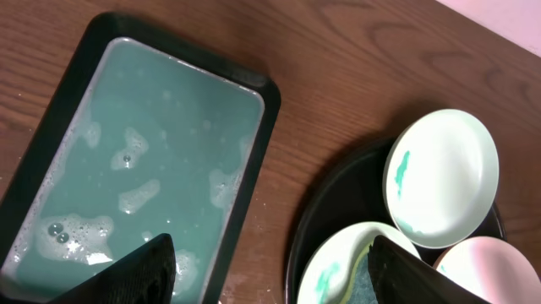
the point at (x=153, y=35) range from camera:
27.7 cm
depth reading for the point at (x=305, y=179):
33.5 cm
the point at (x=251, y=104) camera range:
31.4 cm
